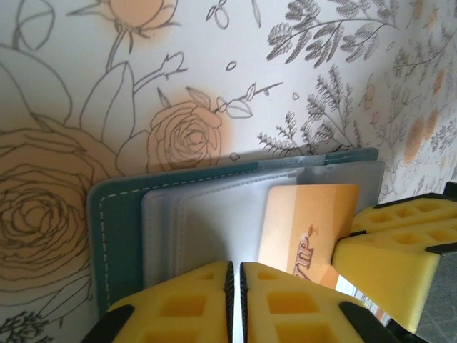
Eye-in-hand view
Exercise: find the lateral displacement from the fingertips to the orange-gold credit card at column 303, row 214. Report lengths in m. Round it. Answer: right by 0.03
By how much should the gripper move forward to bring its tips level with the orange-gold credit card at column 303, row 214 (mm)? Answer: 23
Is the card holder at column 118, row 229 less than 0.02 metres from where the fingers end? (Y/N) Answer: N
